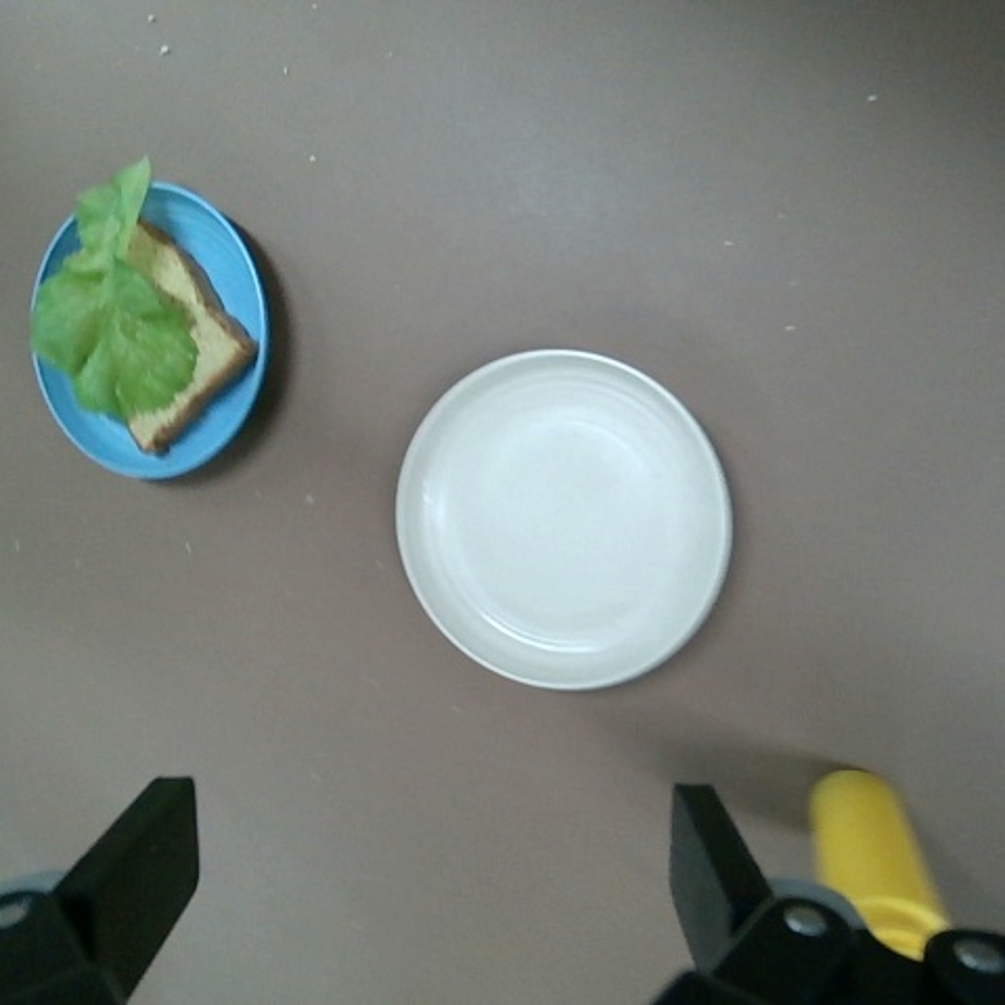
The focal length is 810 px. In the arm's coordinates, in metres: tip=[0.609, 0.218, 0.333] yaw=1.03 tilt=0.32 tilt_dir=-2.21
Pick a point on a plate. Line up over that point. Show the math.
Plate: pixel (566, 507)
Where the gripper would land: (649, 559)
Error right in the image ≈ -0.049 m
Error up in the image ≈ 0.030 m
Image right, in the arm's axes = (cos(yaw), sin(yaw)) = (cos(1.03), sin(1.03)) = (0.515, 0.857)
Image up, in the arm's axes = (-sin(yaw), cos(yaw)) = (-0.857, 0.515)
Move = error right · image right + error up · image up = -0.049 · (0.515, 0.857) + 0.030 · (-0.857, 0.515) = (-0.051, -0.027) m
Goal = tip + move = (0.609, 0.218) + (-0.051, -0.027) = (0.558, 0.191) m
Length of the move = √((-0.051)² + (-0.027)²) = 0.058 m
Lined up before the move (within 0.02 m)? 0.058 ≥ 0.02, so no
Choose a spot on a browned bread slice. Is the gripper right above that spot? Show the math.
Browned bread slice: pixel (227, 350)
Where the gripper would land: (649, 559)
Error right in the image ≈ -0.274 m
Error up in the image ≈ 0.133 m
Image right, in the arm's axes = (cos(yaw), sin(yaw)) = (cos(1.03), sin(1.03)) = (0.515, 0.857)
Image up, in the arm's axes = (-sin(yaw), cos(yaw)) = (-0.857, 0.515)
Move = error right · image right + error up · image up = -0.274 · (0.515, 0.857) + 0.133 · (-0.857, 0.515) = (-0.255, -0.166) m
Goal = tip + move = (0.609, 0.218) + (-0.255, -0.166) = (0.354, 0.052) m
Length of the move = √((-0.255)² + (-0.166)²) = 0.304 m
Lined up (within 0.02 m)? 0.304 ≥ 0.02, so no
